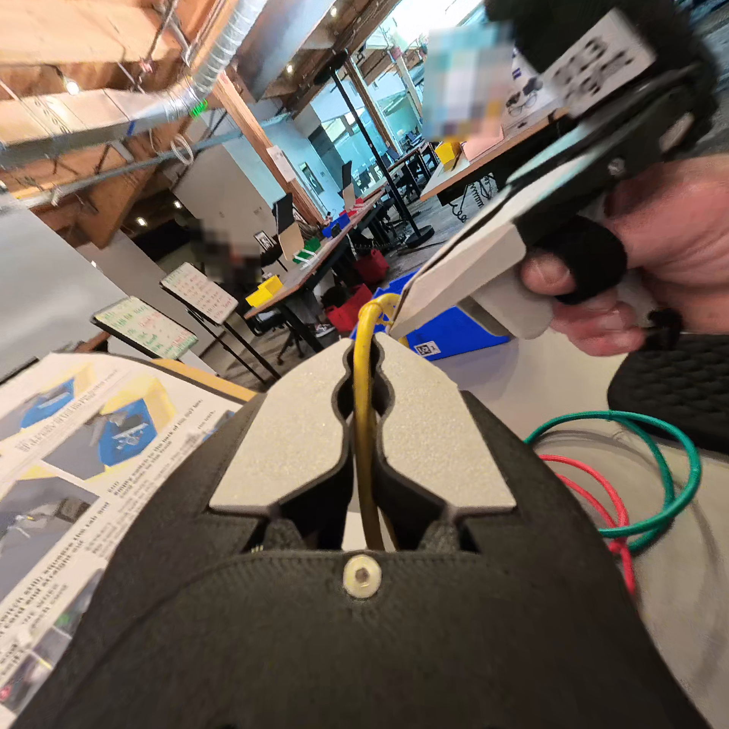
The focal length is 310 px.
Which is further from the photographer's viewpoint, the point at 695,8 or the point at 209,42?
the point at 695,8

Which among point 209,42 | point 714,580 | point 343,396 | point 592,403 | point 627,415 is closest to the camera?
point 343,396

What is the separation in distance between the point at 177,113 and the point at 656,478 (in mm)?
4938

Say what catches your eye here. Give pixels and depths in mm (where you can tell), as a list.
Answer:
- blue bin (465, 335): 506 mm
- instruction sheet (98, 434): 336 mm
- yellow ethernet cord (363, 394)

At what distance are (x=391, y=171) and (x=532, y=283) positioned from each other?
5188mm

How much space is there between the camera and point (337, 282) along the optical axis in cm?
370.0

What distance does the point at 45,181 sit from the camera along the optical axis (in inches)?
139.50

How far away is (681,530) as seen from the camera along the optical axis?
0.771ft

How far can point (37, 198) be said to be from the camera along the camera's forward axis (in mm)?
3487

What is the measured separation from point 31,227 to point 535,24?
5339 millimetres

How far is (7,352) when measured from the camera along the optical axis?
313.2cm

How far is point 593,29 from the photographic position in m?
0.131

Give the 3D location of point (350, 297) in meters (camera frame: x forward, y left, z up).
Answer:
(2.976, 0.135, 0.652)

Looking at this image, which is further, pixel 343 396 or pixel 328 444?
pixel 343 396

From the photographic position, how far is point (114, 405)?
359 millimetres

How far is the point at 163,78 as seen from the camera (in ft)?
12.410

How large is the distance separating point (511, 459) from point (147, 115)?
15.016ft

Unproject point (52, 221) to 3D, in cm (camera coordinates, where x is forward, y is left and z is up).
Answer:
(493.5, 503.2, 231.3)
